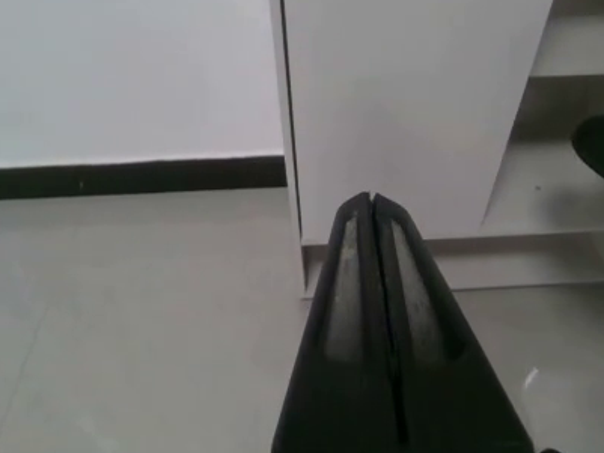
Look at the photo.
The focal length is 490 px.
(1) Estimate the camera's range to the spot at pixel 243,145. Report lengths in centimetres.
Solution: About 71.4 centimetres from the camera.
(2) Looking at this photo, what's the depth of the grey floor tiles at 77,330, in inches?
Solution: The camera is 24.8 inches from the grey floor tiles at 77,330.
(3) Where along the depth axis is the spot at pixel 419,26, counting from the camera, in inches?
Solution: Around 14.6 inches.
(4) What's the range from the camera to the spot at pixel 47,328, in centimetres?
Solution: Depth: 63.2 centimetres.
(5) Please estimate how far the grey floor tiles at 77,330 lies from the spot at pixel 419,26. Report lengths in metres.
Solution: Roughly 0.535 metres in a straight line.
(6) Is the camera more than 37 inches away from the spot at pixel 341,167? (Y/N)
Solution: N
